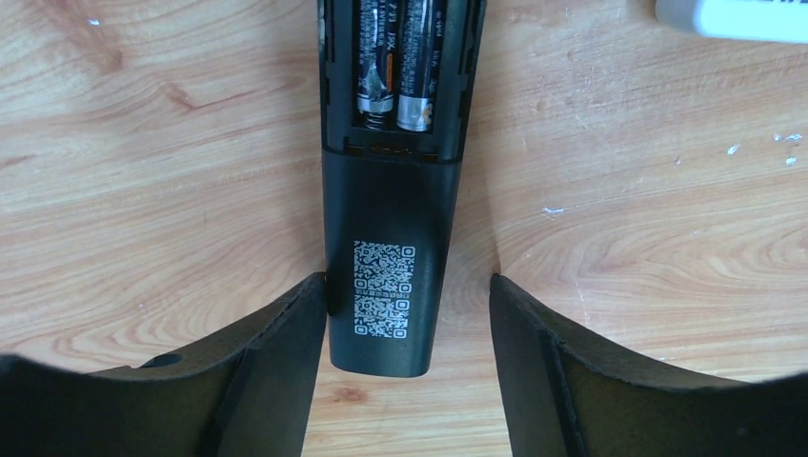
Does the white remote control located at column 731, row 23 sit sideways between the dark battery located at column 414, row 62 and the image's left edge?
no

If the arm must grab whichever item is horizontally nearer the right edge of the image, which does it take, the dark battery located at column 414, row 62 or the white remote control located at column 731, row 23?
the white remote control

